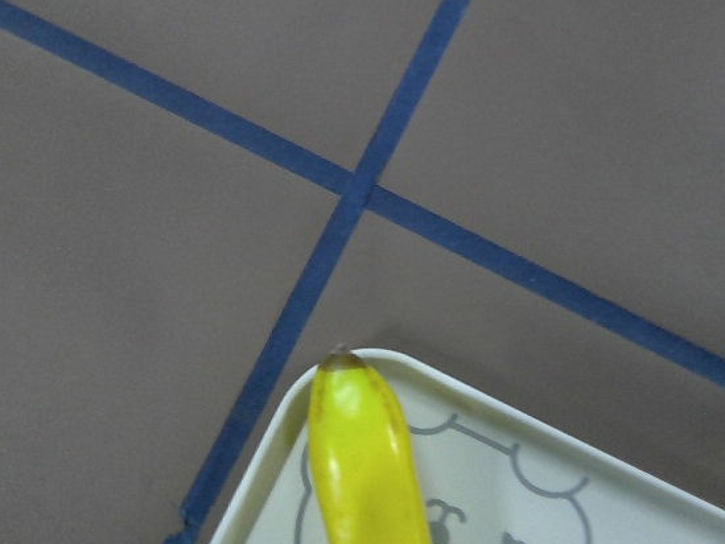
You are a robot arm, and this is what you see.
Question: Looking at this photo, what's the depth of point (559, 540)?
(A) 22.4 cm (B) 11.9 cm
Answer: A

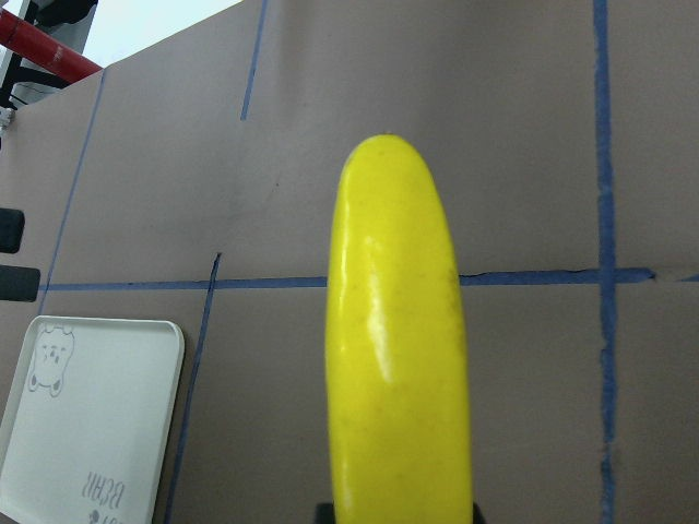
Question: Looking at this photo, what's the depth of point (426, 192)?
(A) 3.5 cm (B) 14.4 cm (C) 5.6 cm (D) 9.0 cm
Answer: B

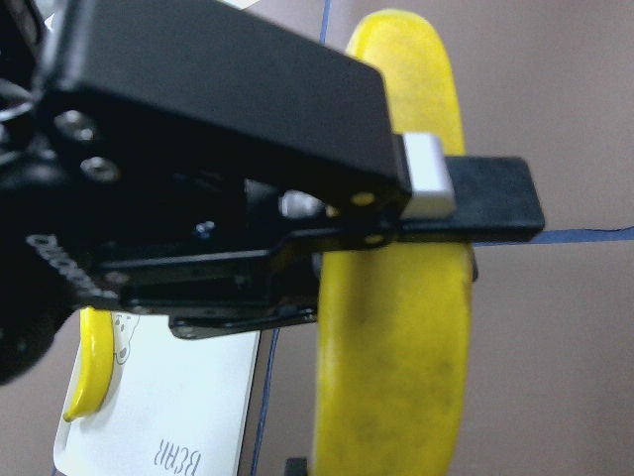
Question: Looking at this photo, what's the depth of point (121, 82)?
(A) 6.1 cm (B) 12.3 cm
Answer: A

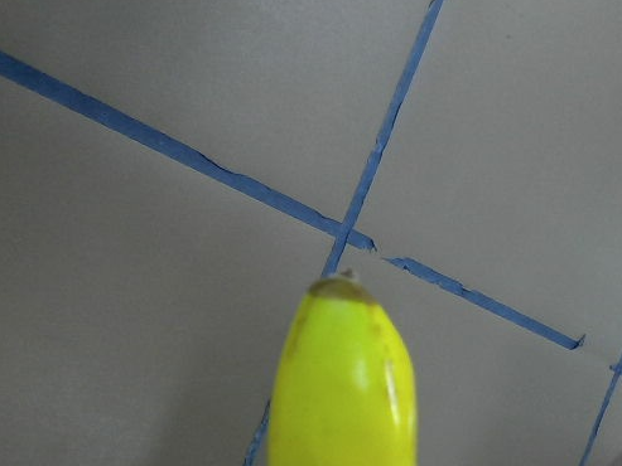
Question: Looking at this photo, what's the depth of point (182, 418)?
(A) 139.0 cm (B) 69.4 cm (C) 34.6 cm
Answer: C

